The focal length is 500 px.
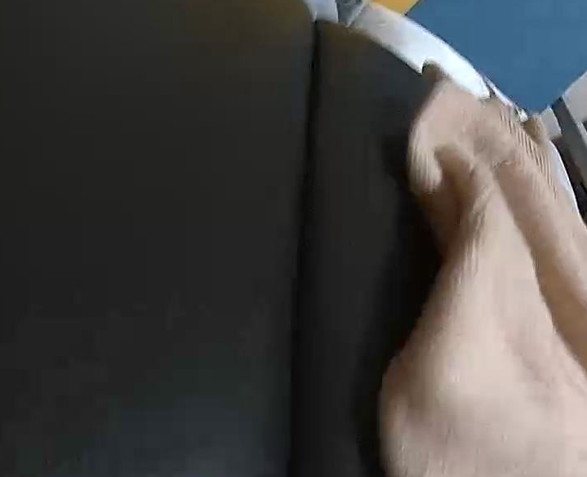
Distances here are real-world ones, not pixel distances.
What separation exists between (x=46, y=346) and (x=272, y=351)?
7.6 cm

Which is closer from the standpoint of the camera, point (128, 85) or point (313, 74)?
point (128, 85)

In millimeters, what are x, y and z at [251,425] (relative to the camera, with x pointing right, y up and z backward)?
(-14, -58, -149)

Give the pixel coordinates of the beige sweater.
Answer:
(536, 425)

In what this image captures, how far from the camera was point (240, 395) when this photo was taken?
0.152 meters

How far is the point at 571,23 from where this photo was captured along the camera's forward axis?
2.786 ft

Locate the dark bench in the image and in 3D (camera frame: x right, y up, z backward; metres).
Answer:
(30,278), at (-0.078, -0.007, -0.135)

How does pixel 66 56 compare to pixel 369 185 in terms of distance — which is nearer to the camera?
pixel 66 56

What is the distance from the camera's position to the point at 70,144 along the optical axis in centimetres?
17.0

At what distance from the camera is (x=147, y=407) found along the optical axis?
0.439 feet

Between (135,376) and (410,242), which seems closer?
(135,376)

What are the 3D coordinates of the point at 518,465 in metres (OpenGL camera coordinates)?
(0.086, -0.083, -0.163)

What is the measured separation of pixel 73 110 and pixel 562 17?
984 millimetres

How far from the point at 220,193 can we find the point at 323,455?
0.349 ft

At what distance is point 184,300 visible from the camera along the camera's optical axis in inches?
6.35

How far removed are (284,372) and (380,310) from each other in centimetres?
5.2

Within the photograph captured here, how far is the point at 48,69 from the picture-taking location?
0.604 ft

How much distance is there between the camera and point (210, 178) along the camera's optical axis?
0.653ft

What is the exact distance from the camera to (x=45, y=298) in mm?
134
